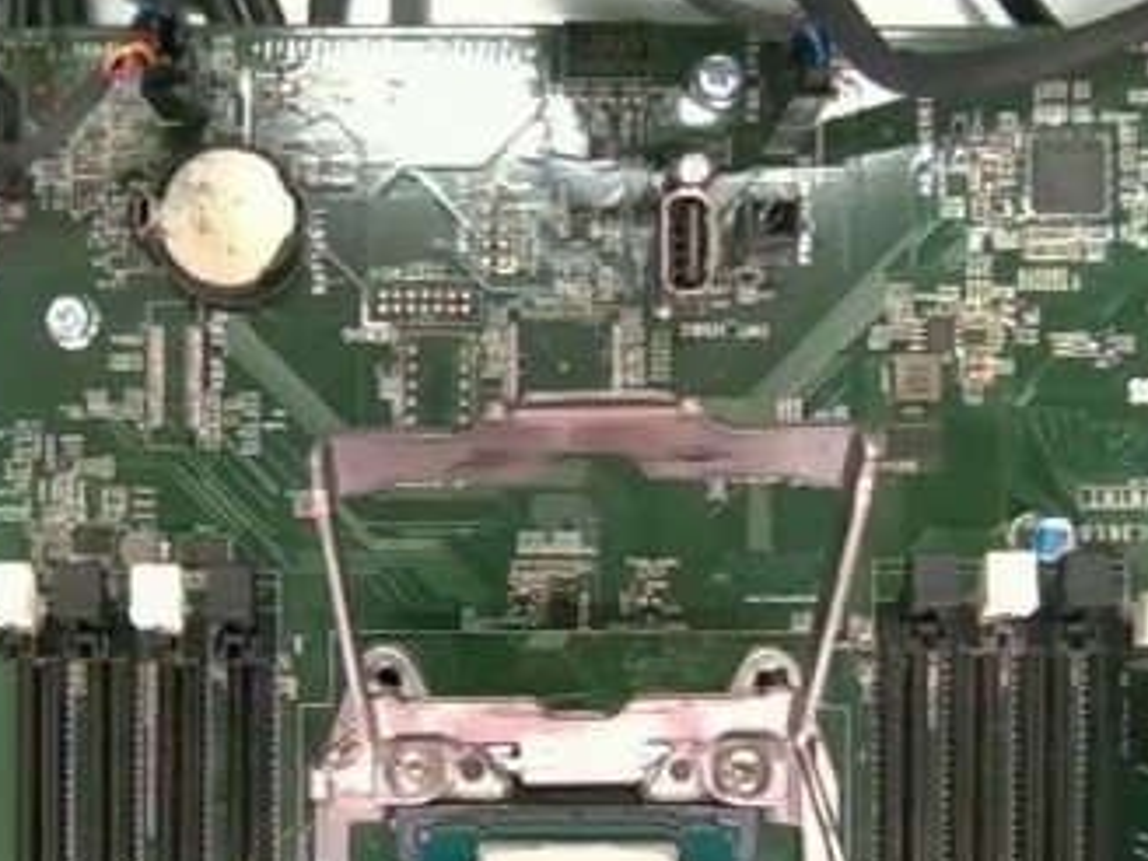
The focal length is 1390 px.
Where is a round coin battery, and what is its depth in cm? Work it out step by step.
Pixel: (232, 229)
Opposite edges: (172, 167), (283, 278)
Span in pixels = sqrt((283 - 172)^2 + (278 - 167)^2) = 157 px
Physical span ≈ 2.3 cm
Distance = focal length * physical span / span in pixels = 1390 * 2.3 / 157 = 20.4 cm
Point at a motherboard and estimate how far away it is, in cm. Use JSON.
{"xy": [1034, 376], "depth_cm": 20.4}
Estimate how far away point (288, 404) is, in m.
0.20
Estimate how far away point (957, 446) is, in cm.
20.4
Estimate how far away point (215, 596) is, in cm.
18.6
